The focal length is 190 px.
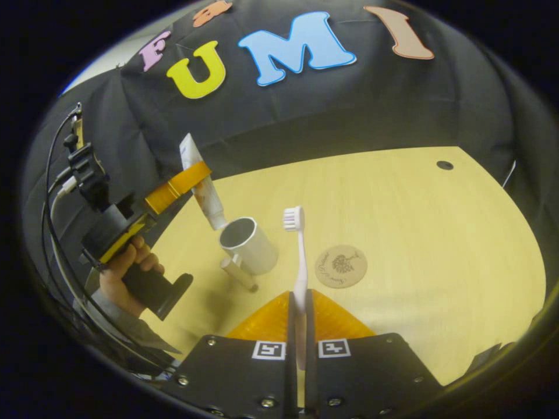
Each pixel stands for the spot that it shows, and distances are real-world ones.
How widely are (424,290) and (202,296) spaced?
0.40m

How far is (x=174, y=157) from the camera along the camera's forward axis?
856 mm

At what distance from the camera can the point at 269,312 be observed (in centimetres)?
10.4

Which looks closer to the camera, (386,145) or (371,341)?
(371,341)

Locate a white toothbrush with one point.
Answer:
(301, 287)

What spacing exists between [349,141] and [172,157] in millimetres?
874

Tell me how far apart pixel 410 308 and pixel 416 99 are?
1.997 feet

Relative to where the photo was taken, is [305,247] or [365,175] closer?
[305,247]

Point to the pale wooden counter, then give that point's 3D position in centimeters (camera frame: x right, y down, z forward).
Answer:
(421, 233), at (25.9, 4.8, 27.1)

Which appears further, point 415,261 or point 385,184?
point 385,184

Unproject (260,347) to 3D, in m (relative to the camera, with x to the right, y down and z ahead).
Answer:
(-0.011, 0.069, 0.062)

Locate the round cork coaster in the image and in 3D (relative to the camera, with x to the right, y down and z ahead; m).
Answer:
(340, 266), at (0.101, 0.107, 0.287)

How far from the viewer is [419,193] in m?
0.35

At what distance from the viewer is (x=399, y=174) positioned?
0.43m

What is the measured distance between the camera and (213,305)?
29.7 cm

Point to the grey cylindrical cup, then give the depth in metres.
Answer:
(249, 245), 0.280 metres

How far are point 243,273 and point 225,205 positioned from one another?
37.9cm

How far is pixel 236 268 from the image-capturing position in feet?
0.82

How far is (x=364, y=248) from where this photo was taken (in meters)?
0.30

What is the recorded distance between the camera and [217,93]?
583 mm

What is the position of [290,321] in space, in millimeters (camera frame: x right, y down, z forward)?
(5, 74, 92)
